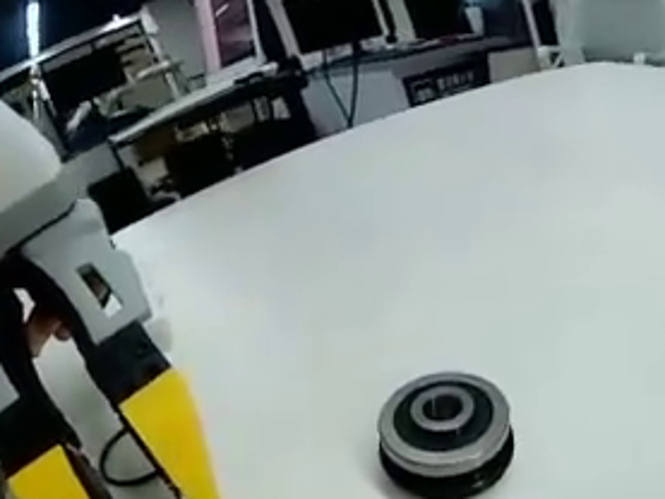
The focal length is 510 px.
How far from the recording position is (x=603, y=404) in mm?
156

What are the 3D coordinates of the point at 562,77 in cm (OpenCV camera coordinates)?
(41.1, -32.0, 79.9)

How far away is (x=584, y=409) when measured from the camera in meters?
0.16

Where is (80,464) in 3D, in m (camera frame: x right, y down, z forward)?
(-0.071, 0.059, 0.121)

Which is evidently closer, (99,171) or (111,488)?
(111,488)

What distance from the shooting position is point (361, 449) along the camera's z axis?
16.5 centimetres

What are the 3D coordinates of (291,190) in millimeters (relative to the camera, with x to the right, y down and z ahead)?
(-38, -57, 493)

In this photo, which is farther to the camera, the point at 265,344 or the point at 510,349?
the point at 265,344

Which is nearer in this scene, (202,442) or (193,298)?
(202,442)

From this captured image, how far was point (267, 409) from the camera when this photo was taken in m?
0.20

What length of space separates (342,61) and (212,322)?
2.35 meters

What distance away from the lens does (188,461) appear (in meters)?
0.12

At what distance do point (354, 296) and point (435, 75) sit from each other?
2.06m

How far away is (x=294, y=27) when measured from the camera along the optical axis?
2544 millimetres

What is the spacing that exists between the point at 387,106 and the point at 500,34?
82.3cm

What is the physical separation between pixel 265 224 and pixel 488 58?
2.13 meters

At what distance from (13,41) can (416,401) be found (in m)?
5.41

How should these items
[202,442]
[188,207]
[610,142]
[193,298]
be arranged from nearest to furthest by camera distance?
[202,442]
[193,298]
[610,142]
[188,207]

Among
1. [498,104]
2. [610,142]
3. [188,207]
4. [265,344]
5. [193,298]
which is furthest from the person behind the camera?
[498,104]

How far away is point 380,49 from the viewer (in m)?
2.54

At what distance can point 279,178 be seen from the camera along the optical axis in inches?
21.62

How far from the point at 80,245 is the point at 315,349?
114 millimetres

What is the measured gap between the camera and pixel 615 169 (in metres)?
0.36
